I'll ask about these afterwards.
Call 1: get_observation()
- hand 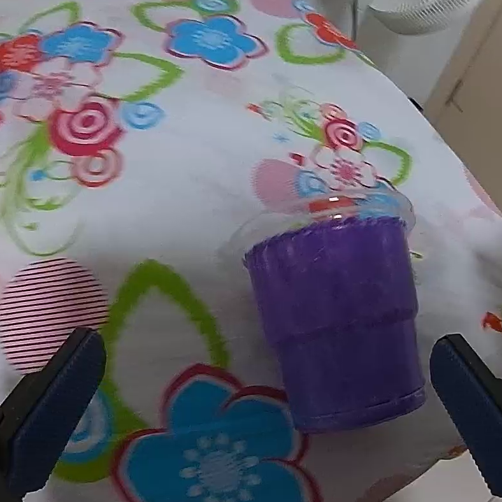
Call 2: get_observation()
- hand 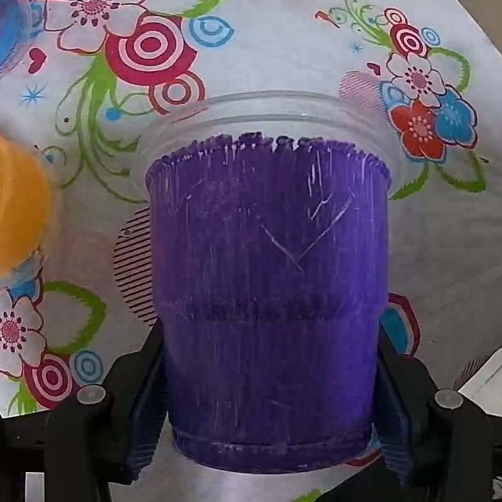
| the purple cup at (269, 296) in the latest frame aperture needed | 56 millimeters |
